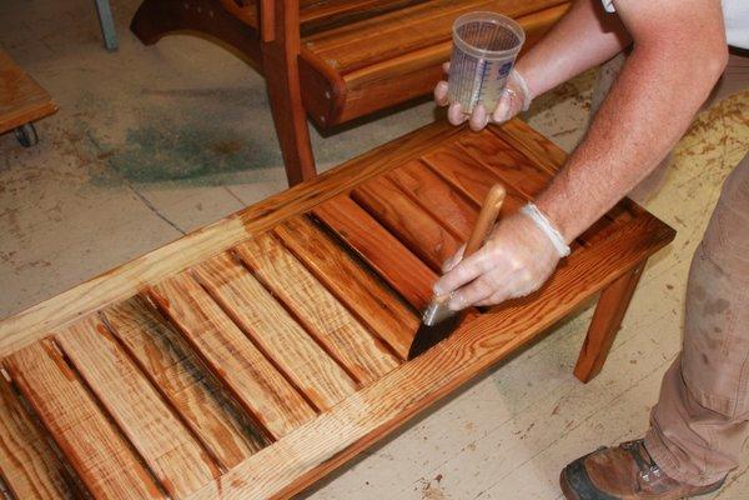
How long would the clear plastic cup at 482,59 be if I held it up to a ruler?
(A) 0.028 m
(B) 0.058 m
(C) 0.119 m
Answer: (C)
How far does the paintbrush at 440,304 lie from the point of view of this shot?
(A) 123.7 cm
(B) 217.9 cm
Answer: (A)
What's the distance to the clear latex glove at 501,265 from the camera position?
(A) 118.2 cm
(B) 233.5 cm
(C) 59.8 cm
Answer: (A)
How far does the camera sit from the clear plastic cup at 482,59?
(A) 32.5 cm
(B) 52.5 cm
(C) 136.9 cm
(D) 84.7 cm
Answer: (C)
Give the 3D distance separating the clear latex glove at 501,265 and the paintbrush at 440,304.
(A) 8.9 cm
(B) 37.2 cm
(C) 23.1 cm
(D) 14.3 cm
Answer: (A)
